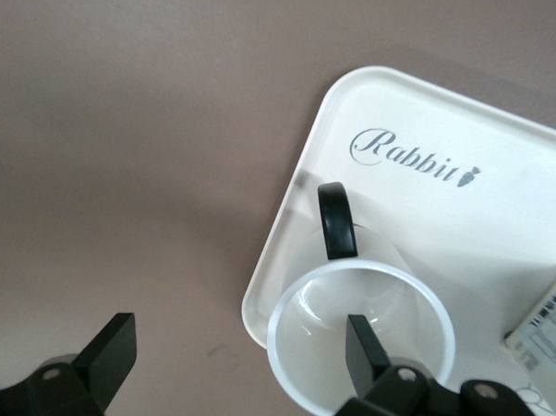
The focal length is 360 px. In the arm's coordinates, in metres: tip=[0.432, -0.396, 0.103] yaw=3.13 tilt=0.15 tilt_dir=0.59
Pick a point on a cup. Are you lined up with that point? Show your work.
Cup: pixel (411, 324)
Spot straight below the gripper: (267, 257)
Offset right in the image ~ 0.100 m
Offset up in the image ~ -0.037 m
Image right, in the arm's axes = (cos(yaw), sin(yaw)) = (cos(3.13), sin(3.13)) = (-1.000, 0.012)
Image up, in the arm's axes = (-sin(yaw), cos(yaw)) = (-0.012, -1.000)
Move = offset right * image right + offset up * image up = 0.100 * (-1.000, 0.012) + (-0.037) * (-0.012, -1.000) = (-0.100, 0.038) m
New position = tip + move = (0.432, -0.396) + (-0.100, 0.038) = (0.332, -0.358) m
Length of the move = sqrt((-0.100)**2 + 0.038**2) = 0.107 m
Lined up (within 0.02 m)? 0.107 >= 0.02, so no
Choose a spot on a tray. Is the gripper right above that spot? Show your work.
Tray: pixel (443, 172)
Spot straight below the gripper: (267, 257)
Offset right in the image ~ 0.122 m
Offset up in the image ~ 0.063 m
Image right, in the arm's axes = (cos(yaw), sin(yaw)) = (cos(3.13), sin(3.13)) = (-1.000, 0.012)
Image up, in the arm's axes = (-sin(yaw), cos(yaw)) = (-0.012, -1.000)
Move = offset right * image right + offset up * image up = 0.122 * (-1.000, 0.012) + 0.063 * (-0.012, -1.000) = (-0.123, -0.062) m
New position = tip + move = (0.432, -0.396) + (-0.123, -0.062) = (0.309, -0.458) m
Length of the move = sqrt((-0.123)**2 + (-0.062)**2) = 0.138 m
Lined up (within 0.02 m)? 0.138 >= 0.02, so no
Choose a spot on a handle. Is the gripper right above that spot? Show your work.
Handle: pixel (335, 210)
Spot straight below the gripper: (267, 257)
Offset right in the image ~ 0.044 m
Offset up in the image ~ 0.051 m
Image right, in the arm's axes = (cos(yaw), sin(yaw)) = (cos(3.13), sin(3.13)) = (-1.000, 0.012)
Image up, in the arm's axes = (-sin(yaw), cos(yaw)) = (-0.012, -1.000)
Move = offset right * image right + offset up * image up = 0.044 * (-1.000, 0.012) + 0.051 * (-0.012, -1.000) = (-0.045, -0.050) m
New position = tip + move = (0.432, -0.396) + (-0.045, -0.050) = (0.387, -0.446) m
Length of the move = sqrt((-0.045)**2 + (-0.050)**2) = 0.067 m
Lined up (within 0.02 m)? 0.067 >= 0.02, so no
